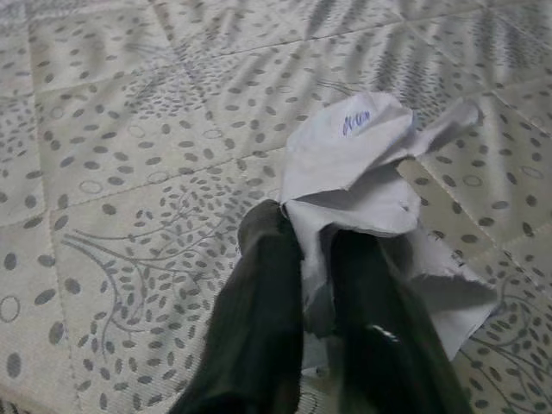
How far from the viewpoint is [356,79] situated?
248 mm

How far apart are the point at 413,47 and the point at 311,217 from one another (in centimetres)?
25.9

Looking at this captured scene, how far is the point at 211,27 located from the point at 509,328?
0.905 ft

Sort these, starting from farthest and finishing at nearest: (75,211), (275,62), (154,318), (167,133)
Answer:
1. (275,62)
2. (167,133)
3. (75,211)
4. (154,318)

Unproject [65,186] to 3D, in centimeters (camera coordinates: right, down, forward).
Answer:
(-10.7, -0.9, 18.0)

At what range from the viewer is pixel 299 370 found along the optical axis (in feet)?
0.207

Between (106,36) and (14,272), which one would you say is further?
(106,36)

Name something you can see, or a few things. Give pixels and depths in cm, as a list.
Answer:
- crumpled white paper (354, 146): 9.8 cm

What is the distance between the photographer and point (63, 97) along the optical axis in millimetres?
221

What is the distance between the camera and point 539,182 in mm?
202

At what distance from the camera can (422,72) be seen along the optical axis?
260mm

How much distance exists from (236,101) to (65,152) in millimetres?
103

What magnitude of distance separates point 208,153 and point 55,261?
9.1 centimetres

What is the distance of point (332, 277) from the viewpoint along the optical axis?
67 mm

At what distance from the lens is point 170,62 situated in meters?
0.248

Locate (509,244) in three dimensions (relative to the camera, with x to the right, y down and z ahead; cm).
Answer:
(11.6, 2.0, 17.6)

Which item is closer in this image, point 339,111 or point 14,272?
point 339,111

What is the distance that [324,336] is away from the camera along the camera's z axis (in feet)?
0.223
